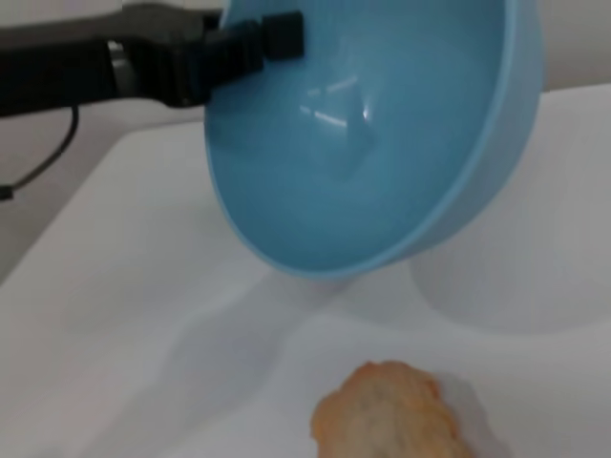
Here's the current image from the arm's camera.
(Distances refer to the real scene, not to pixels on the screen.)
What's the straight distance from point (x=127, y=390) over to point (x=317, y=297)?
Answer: They're about 15cm apart.
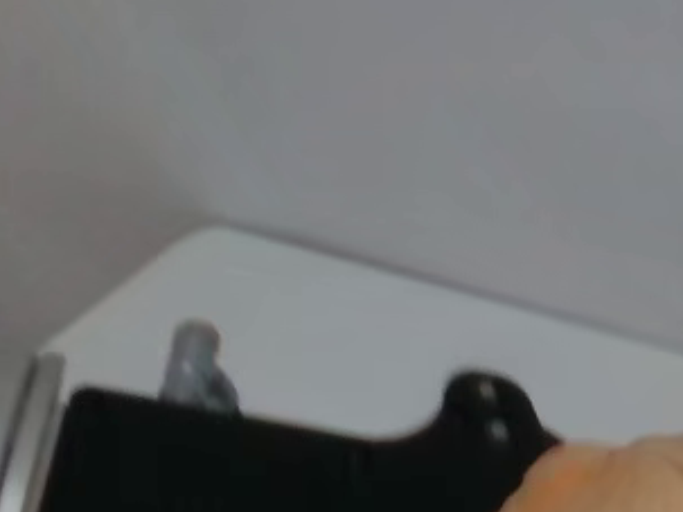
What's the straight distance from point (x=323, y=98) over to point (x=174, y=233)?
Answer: They're about 23cm apart.
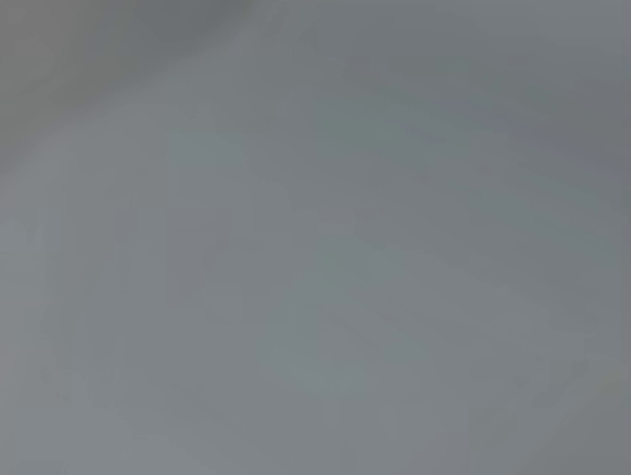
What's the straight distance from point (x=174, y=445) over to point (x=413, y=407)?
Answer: They're about 6cm apart.
